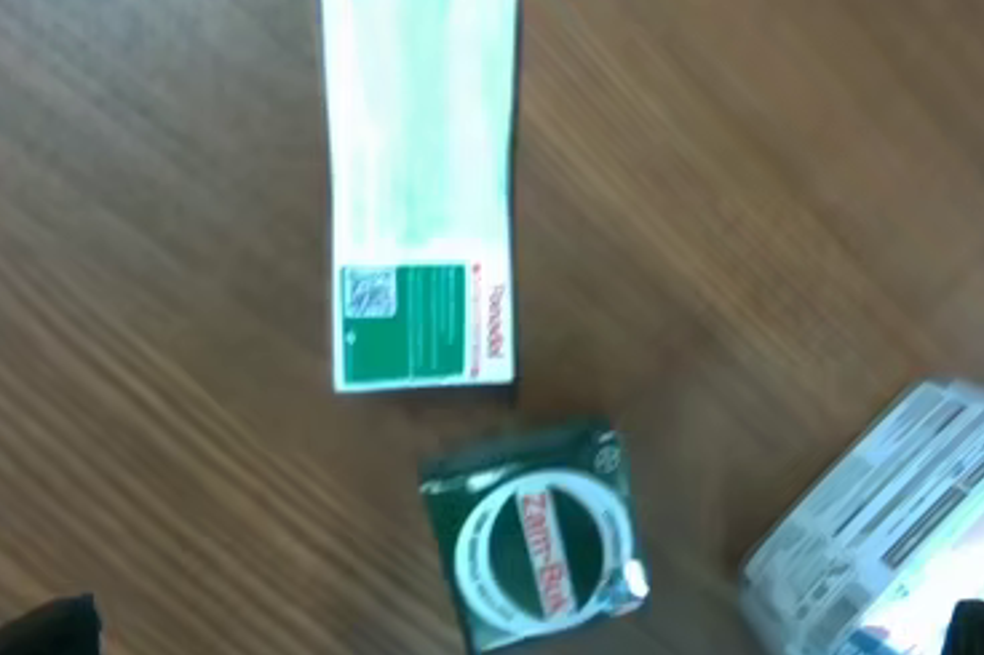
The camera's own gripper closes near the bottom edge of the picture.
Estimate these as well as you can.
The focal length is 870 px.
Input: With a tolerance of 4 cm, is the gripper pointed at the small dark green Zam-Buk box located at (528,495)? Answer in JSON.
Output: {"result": false}
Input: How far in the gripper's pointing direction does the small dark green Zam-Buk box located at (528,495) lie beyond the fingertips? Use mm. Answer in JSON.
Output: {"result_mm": 141}
